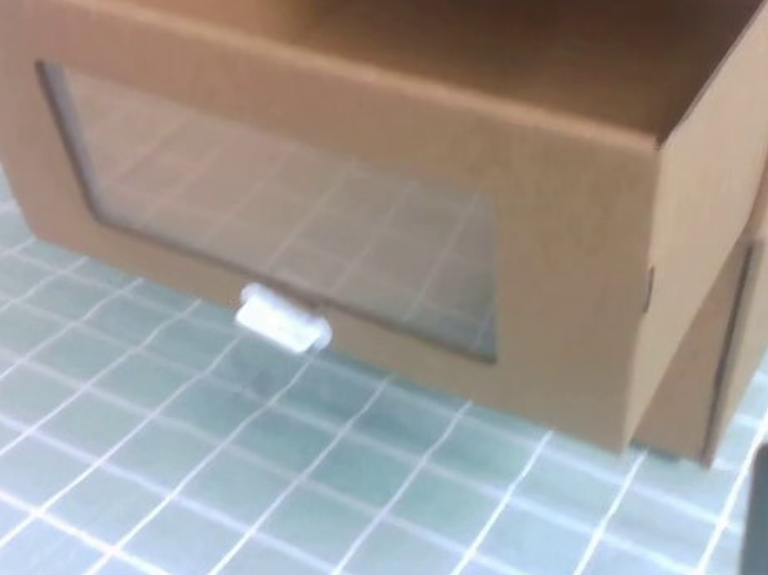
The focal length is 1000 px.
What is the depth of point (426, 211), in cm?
31.2
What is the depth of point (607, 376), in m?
0.310
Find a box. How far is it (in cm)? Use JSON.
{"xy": [476, 132], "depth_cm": 27.6}
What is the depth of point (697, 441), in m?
0.502
